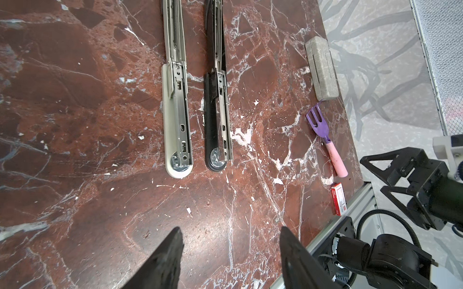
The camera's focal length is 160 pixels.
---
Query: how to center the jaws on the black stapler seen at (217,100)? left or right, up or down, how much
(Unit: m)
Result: 0.017 to the left; 0.031 up
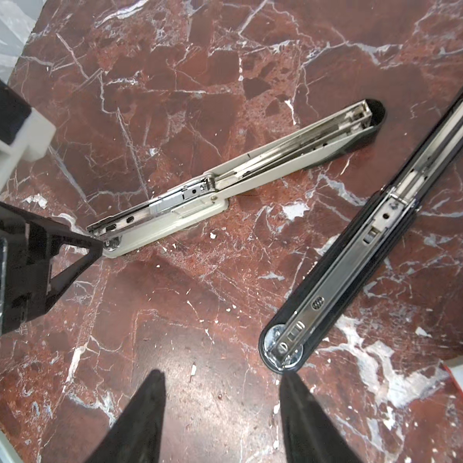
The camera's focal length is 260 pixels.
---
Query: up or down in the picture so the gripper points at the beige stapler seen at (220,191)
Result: up
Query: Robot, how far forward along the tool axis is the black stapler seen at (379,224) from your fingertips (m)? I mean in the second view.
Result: 0.097
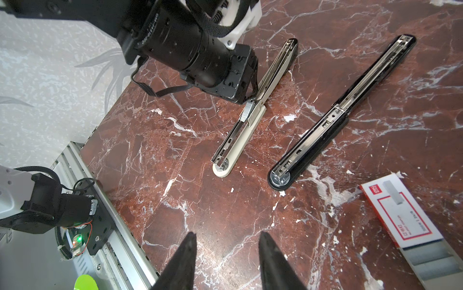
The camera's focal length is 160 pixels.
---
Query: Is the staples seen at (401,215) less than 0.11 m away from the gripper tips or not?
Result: No.
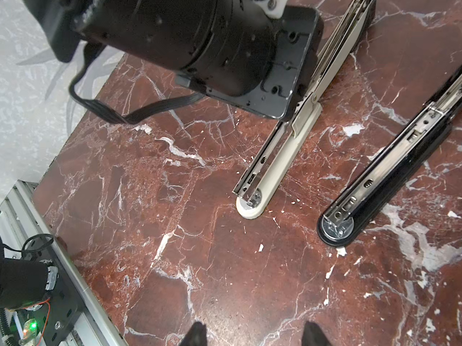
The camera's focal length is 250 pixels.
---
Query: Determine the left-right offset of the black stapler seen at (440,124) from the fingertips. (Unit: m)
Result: 0.167 to the right
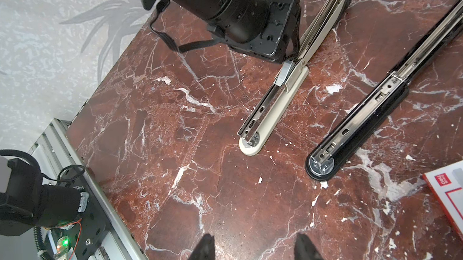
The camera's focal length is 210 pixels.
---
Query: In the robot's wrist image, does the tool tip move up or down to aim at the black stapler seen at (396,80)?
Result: up
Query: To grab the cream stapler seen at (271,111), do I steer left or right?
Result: right
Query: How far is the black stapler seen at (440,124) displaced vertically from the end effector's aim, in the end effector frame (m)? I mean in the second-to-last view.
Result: 0.042 up
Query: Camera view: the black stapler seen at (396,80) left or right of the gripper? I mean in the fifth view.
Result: right
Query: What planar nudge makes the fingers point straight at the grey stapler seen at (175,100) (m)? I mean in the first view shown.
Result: 0.071 to the left; 0.039 up
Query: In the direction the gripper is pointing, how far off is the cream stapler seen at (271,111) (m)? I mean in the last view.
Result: 0.217
